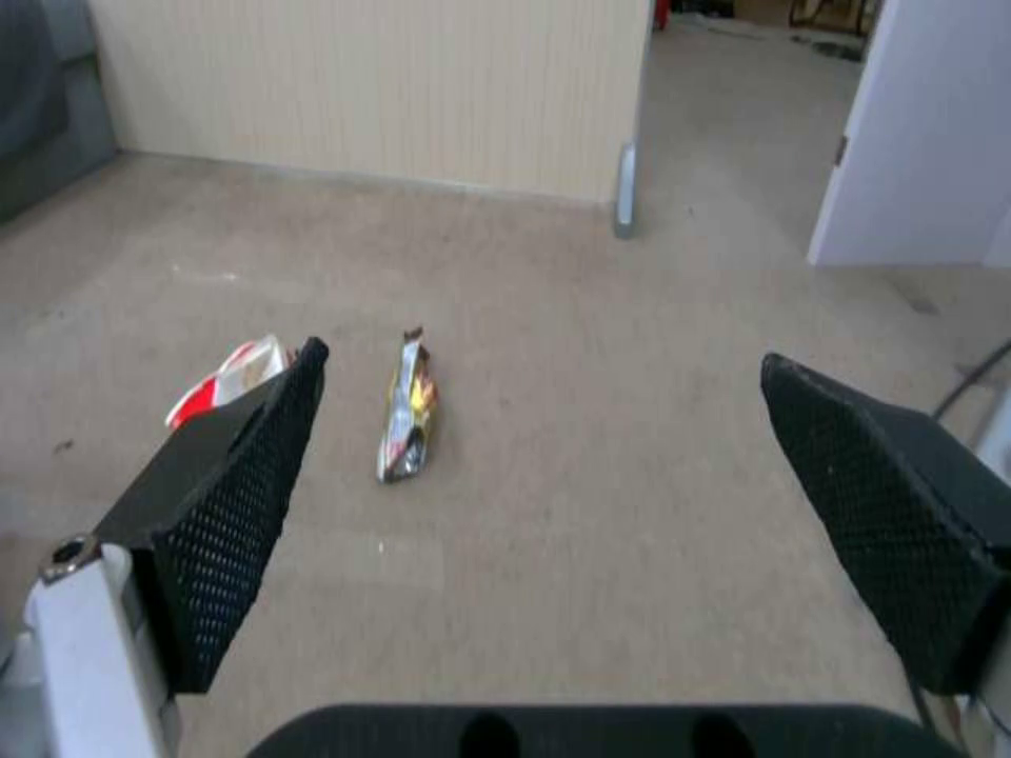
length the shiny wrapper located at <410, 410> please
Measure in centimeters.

Somewhere around 18.1 cm.

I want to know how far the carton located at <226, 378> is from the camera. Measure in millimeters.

Its depth is about 640 mm.

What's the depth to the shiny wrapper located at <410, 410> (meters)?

Approximately 0.670 m.

